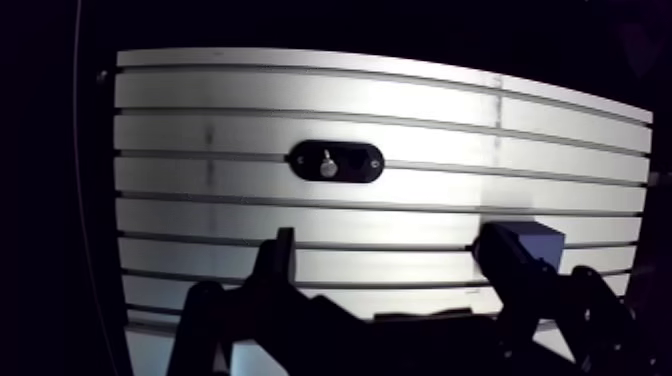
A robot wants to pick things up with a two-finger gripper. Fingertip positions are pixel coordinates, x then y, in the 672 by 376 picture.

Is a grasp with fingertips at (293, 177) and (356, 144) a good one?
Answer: No

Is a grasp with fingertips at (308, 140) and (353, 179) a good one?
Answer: No

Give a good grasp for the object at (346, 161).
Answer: [[329, 189], [351, 133]]

